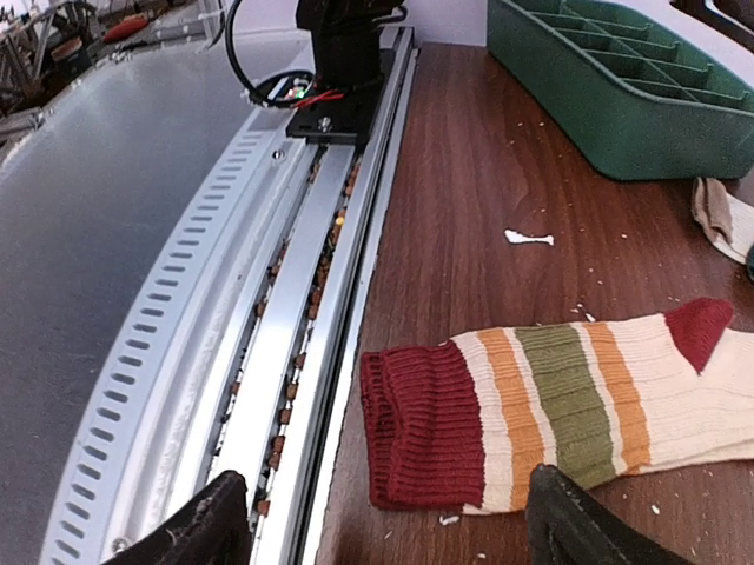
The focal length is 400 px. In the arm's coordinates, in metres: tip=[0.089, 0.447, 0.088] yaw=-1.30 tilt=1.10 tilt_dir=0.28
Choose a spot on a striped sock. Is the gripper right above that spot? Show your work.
Striped sock: at (603, 400)
Where the gripper would land: (392, 519)
Offset right in the picture ≈ 0.100 m
Offset up in the picture ≈ 0.043 m
Picture right, in the arm's axes = (cos(yaw), sin(yaw)) = (cos(-1.30), sin(-1.30)) = (0.267, -0.964)
Picture up, in the arm's axes = (-sin(yaw), cos(yaw)) = (0.964, 0.267)
Move = offset right · picture right + offset up · picture up = 0.100 · (0.267, -0.964) + 0.043 · (0.964, 0.267) = (0.068, -0.085) m
New position = tip + move = (0.089, 0.447) + (0.068, -0.085) = (0.157, 0.362) m
Length of the move = √(0.068² + (-0.085)²) = 0.109 m
Lined up (within 0.02 m)? 0.109 ≥ 0.02, so no
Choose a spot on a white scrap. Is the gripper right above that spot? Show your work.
White scrap: at (514, 238)
Where the gripper would land: (392, 519)
Offset right in the picture ≈ 0.081 m
Offset up in the picture ≈ 0.156 m
Picture right, in the arm's axes = (cos(yaw), sin(yaw)) = (cos(-1.30), sin(-1.30)) = (0.267, -0.964)
Picture up, in the arm's axes = (-sin(yaw), cos(yaw)) = (0.964, 0.267)
Move = offset right · picture right + offset up · picture up = 0.081 · (0.267, -0.964) + 0.156 · (0.964, 0.267) = (0.172, -0.036) m
New position = tip + move = (0.089, 0.447) + (0.172, -0.036) = (0.261, 0.411) m
Length of the move = √(0.172² + (-0.036)²) = 0.176 m
Lined up (within 0.02 m)? 0.176 ≥ 0.02, so no
